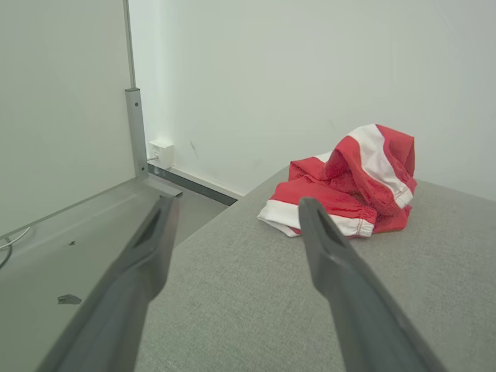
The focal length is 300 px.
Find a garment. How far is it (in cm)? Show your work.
Location: (357, 177)
Endpoints: (288, 180), (415, 181)
Size in the image = sqrt((415 - 288)^2 + (181 - 180)^2) = 127 px
Physical size: about 15.3 cm
Distance = focal length * physical size / size in the image = 300 * 15.3 / 127 = 36.1 cm
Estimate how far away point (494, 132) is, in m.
0.573
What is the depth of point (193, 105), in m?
0.995
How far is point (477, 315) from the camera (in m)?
0.262
